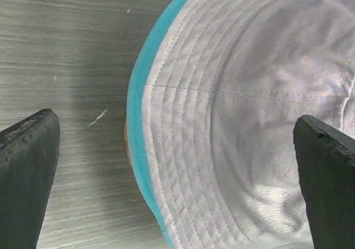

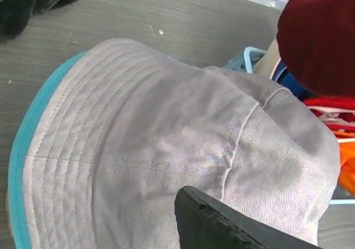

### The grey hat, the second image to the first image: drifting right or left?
right

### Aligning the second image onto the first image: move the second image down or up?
up

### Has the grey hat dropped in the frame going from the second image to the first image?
no

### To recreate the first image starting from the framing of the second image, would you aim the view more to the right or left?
left

